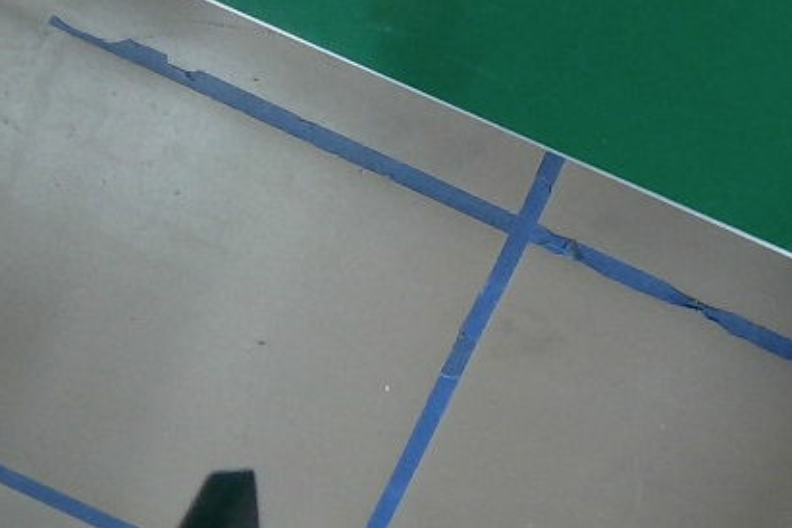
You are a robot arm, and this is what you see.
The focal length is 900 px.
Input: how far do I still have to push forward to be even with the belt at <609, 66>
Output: 19.7 centimeters.
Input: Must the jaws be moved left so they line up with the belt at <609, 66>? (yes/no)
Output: No.
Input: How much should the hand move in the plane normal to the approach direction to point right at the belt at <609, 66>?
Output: 4.6 centimeters right, 7.4 centimeters up.
